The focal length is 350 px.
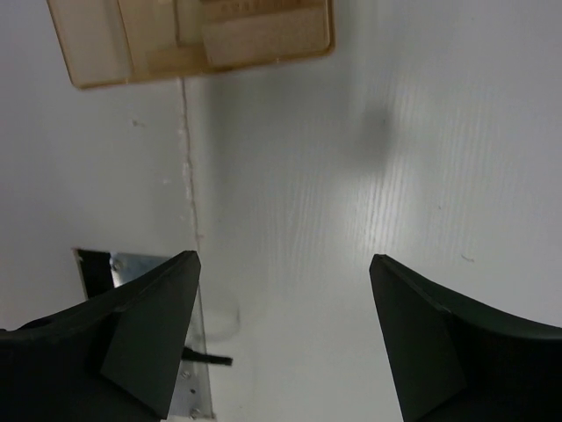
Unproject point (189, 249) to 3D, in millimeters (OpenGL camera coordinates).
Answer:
(-90, -31, -316)

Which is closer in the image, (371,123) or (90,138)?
(371,123)

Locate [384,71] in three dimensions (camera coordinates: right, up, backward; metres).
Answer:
(0.069, 0.102, -0.244)

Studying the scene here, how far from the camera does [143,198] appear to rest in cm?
30.5

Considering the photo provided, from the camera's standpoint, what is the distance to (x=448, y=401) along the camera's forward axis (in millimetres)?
79

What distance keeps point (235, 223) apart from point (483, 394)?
0.836 feet

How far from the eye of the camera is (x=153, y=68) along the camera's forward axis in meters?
0.233

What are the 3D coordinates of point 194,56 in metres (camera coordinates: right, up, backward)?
(-0.060, 0.103, -0.223)

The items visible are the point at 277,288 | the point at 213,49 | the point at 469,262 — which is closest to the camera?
the point at 213,49

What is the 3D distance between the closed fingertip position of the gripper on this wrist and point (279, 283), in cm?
17.4

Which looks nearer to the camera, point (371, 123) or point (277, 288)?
point (371, 123)

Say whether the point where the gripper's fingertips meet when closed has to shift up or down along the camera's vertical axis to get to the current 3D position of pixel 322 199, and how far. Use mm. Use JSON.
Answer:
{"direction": "up", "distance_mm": 35}

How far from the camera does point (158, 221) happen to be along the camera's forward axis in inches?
12.22

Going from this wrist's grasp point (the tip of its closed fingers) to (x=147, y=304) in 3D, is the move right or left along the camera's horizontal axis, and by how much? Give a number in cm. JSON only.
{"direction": "left", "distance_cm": 3.7}

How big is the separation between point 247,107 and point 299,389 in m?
0.283

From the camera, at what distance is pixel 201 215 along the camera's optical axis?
30.5cm

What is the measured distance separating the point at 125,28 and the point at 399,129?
0.216 metres

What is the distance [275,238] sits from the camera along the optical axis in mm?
303

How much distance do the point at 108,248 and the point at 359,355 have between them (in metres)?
0.262

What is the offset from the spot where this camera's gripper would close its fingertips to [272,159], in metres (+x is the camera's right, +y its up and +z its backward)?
(-0.009, 0.066, -0.131)

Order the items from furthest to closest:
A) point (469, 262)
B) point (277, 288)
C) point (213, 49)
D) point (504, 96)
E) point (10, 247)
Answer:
point (10, 247) > point (277, 288) > point (469, 262) > point (504, 96) > point (213, 49)

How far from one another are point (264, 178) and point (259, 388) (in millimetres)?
230

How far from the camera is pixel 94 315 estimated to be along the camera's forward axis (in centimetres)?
8.1

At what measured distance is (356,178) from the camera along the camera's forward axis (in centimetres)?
27.3

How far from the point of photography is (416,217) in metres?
0.276

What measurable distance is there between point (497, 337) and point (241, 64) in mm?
198
